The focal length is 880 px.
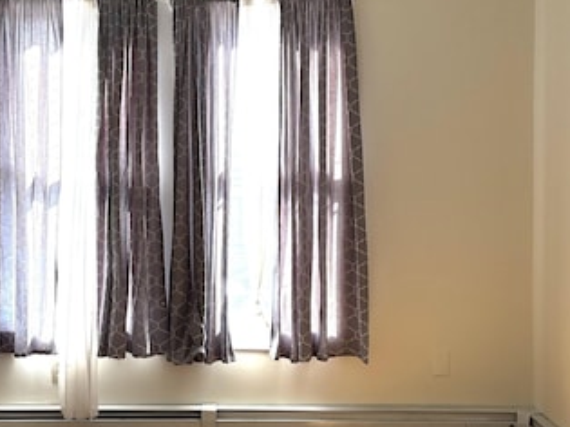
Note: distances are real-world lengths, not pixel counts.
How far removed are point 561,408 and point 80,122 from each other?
2.56 m

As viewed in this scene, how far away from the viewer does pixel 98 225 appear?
4.14 meters

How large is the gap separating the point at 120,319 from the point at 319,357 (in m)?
0.97

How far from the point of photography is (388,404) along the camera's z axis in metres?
4.43

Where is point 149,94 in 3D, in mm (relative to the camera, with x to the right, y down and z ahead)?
(-646, -564, 4122)

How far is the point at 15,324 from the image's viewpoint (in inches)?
164

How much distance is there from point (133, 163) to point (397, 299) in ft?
4.74

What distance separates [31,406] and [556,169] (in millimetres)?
2741

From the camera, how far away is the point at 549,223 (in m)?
4.28

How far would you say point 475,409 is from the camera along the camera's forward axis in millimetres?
4451

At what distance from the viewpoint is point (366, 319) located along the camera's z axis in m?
4.29

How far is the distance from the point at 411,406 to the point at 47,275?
1.88 metres

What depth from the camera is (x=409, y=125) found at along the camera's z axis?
4.34m

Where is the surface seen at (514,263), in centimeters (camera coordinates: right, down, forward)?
(111, 24, 444)

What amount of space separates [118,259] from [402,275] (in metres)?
1.38

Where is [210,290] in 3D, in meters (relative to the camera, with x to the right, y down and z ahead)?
(-0.36, 0.37, 4.23)

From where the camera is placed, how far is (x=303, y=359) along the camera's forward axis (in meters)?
4.25

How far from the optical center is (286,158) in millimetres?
4177
